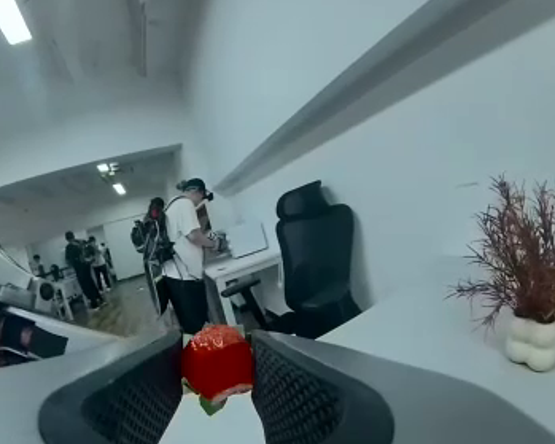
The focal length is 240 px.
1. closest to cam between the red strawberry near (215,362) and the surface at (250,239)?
red strawberry near (215,362)
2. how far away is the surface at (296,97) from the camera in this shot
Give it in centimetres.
104.9
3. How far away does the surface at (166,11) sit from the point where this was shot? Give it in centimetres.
159.0
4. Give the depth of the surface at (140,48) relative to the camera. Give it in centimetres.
195.3
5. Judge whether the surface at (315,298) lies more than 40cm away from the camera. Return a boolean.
true
